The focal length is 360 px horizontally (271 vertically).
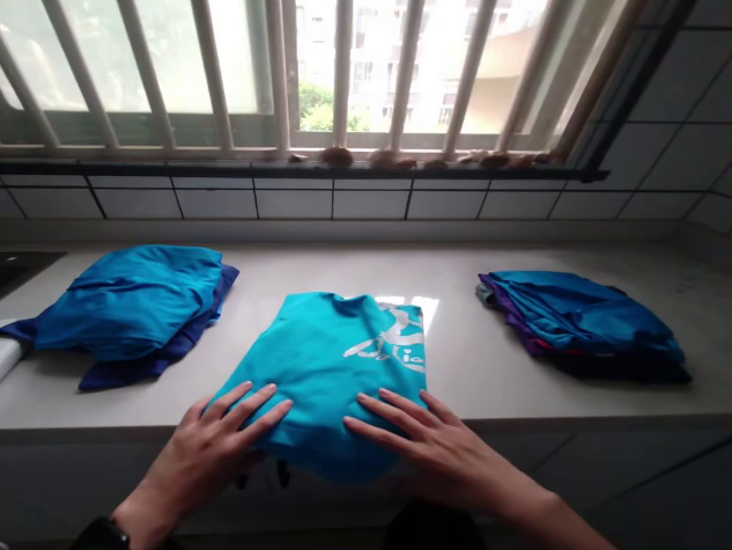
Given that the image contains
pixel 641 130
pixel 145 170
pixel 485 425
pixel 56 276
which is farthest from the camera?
pixel 641 130

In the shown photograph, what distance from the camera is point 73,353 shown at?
40.5 cm

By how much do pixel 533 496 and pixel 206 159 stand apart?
757mm

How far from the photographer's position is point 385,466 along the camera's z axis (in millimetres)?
324

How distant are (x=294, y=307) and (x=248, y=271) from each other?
0.207 m

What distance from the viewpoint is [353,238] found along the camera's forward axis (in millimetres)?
790

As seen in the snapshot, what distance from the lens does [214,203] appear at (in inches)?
27.79

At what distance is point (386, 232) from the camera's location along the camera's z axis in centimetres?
79.7

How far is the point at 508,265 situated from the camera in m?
0.736

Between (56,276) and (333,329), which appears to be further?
(56,276)

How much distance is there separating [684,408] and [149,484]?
1.777 feet

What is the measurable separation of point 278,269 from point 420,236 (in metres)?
0.327

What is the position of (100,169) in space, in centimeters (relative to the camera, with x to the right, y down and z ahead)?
(-47.4, -24.7, 63.3)

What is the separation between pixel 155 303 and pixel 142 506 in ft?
0.873

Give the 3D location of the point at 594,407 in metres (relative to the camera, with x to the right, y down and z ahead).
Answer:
(0.244, 0.190, 0.399)

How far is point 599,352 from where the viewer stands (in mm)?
438

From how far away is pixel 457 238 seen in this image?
0.822 metres

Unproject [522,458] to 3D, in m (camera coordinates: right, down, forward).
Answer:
(0.224, 0.351, 0.513)

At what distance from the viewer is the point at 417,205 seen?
761 millimetres

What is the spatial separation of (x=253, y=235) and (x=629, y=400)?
2.284ft

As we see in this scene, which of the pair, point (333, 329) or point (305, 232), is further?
point (305, 232)

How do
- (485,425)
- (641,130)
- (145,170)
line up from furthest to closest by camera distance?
(641,130) → (145,170) → (485,425)
